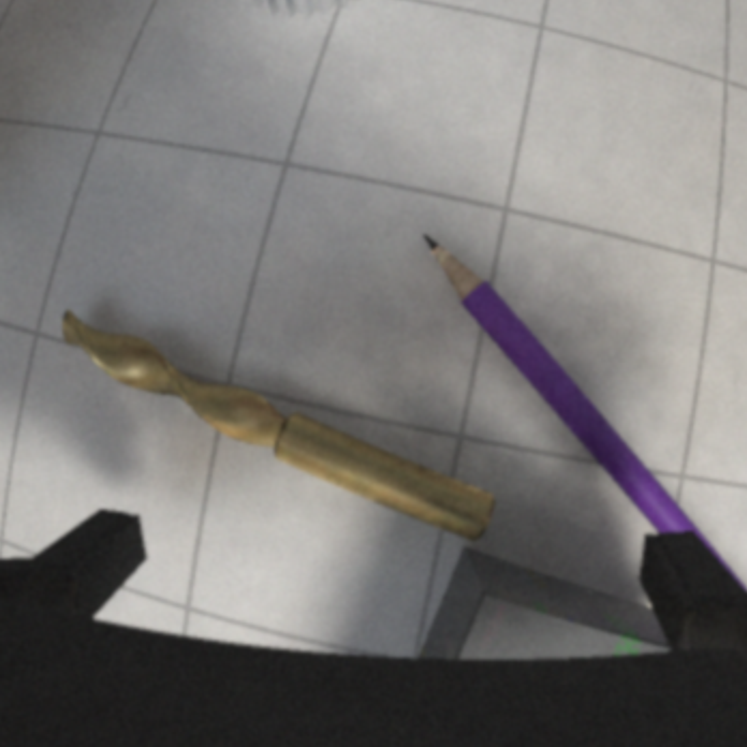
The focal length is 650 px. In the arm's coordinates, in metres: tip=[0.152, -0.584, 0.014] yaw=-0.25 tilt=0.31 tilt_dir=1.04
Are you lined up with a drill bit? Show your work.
Drill bit: pixel (295, 436)
Where the gripper would land: (385, 536)
Gap right in the image ≈ -0.021 m
Gap up in the image ≈ 0.025 m
Image right, in the arm's axes = (cos(yaw), sin(yaw)) = (cos(-0.25), sin(-0.25)) = (0.969, -0.247)
Image up, in the arm's axes = (-sin(yaw), cos(yaw)) = (0.247, 0.969)
Move = gap right × image right + gap up × image up = -0.021 × (0.969, -0.247) + 0.025 × (0.247, 0.969) = (-0.014, 0.029) m
New position = tip + move = (0.152, -0.584) + (-0.014, 0.029) = (0.138, -0.555) m
Distance to move = √((-0.014)² + 0.029²) = 0.032 m
Lined up (within 0.02 m)? 0.032 ≥ 0.02, so no
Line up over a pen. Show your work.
Pen: pixel (567, 400)
Where the gripper would land: (385, 536)
Gap right in the image ≈ 0.042 m
Gap up in the image ≈ 0.034 m
Image right, in the arm's axes = (cos(yaw), sin(yaw)) = (cos(-0.25), sin(-0.25)) = (0.969, -0.247)
Image up, in the arm's axes = (-sin(yaw), cos(yaw)) = (0.247, 0.969)
Move = gap right × image right + gap up × image up = 0.042 × (0.969, -0.247) + 0.034 × (0.247, 0.969) = (0.049, 0.023) m
New position = tip + move = (0.152, -0.584) + (0.049, 0.023) = (0.201, -0.561) m
Distance to move = √(0.049² + 0.023²) = 0.054 m
Already lined up (within 0.02 m)? 0.054 ≥ 0.02, so no
